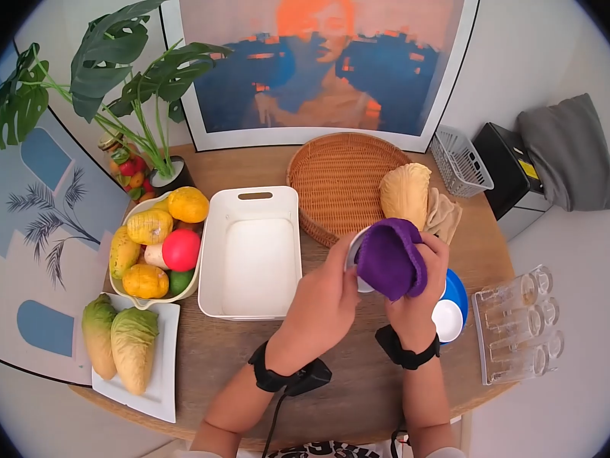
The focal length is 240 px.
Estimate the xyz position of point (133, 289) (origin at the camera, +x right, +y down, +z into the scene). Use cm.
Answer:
(-29.5, 9.9, 31.3)

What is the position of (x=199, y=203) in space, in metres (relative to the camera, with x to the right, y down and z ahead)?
(-0.179, -0.045, 0.370)

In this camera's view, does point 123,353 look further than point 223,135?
No

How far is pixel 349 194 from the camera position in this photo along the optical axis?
54.1 centimetres

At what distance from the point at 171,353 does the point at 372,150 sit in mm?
688

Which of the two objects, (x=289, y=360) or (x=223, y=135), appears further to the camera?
(x=223, y=135)

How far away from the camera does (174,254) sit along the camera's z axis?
0.352m

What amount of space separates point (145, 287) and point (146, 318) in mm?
66

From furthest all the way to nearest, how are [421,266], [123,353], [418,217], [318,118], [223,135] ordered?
[223,135] > [318,118] > [418,217] > [123,353] > [421,266]

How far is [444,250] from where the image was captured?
0.232 meters

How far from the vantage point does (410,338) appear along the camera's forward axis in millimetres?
254

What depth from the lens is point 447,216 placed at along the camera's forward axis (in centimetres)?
49.7

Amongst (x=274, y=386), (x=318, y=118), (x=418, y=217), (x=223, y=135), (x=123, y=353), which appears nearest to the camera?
(x=274, y=386)

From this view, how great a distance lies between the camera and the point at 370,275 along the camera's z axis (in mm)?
212

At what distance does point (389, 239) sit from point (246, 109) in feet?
1.618

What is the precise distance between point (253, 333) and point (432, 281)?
314 mm

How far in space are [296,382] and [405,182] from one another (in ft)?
1.367

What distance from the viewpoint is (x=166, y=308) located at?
1.245 feet

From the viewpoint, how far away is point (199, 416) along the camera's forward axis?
0.294 m

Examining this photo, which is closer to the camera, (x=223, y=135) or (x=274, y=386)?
(x=274, y=386)

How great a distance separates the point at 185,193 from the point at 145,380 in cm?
35.4

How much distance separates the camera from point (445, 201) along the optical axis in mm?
520

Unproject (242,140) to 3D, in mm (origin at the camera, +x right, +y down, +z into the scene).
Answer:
(-181, -255, 629)
